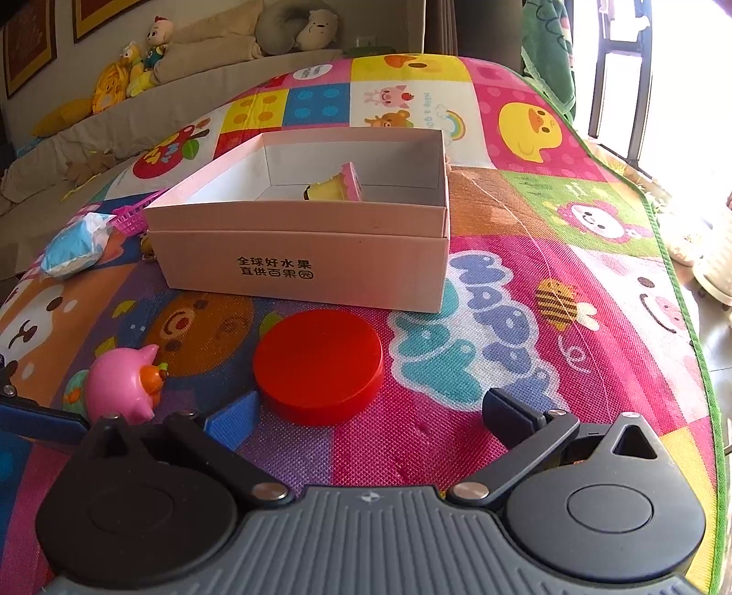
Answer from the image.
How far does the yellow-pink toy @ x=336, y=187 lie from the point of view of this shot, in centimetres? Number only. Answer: 25
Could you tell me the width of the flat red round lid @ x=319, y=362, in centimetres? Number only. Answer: 6
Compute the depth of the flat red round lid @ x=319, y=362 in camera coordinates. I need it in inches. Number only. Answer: 6
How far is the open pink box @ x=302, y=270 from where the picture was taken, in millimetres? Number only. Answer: 194
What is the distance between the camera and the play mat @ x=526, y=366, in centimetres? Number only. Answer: 17
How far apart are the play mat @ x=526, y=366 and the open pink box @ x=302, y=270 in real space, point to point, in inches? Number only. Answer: 5
